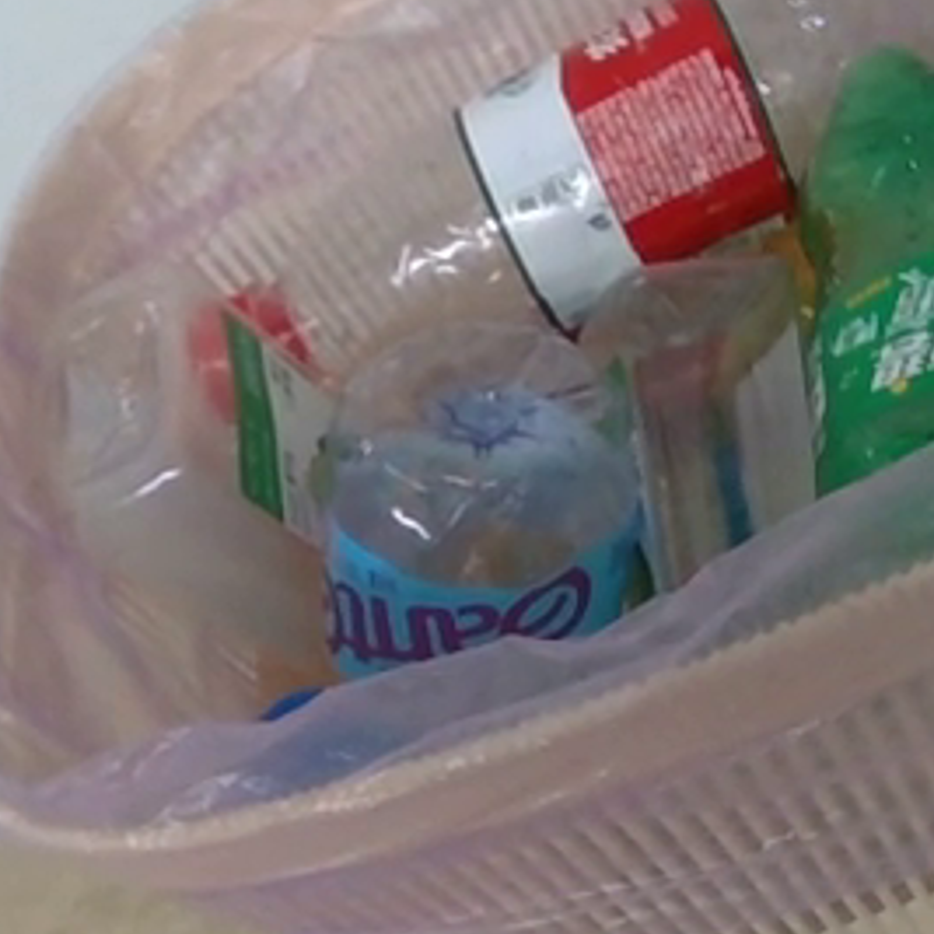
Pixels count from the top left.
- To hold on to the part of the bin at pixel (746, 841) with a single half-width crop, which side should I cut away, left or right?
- left
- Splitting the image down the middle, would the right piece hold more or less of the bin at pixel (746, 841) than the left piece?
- more
